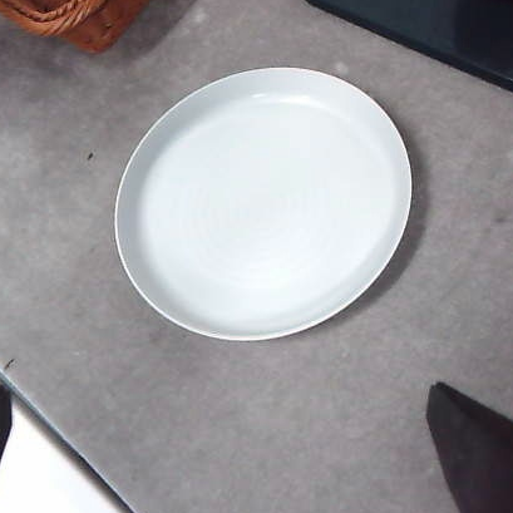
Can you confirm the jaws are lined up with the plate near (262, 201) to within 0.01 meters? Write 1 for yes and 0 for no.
0
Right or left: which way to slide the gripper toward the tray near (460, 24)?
Confirmed: right.
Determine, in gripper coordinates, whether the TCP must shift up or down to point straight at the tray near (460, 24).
Shift up.
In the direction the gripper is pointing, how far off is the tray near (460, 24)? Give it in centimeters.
Around 29.4 centimeters forward.
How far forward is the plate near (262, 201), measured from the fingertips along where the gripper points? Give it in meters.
0.249 meters more.
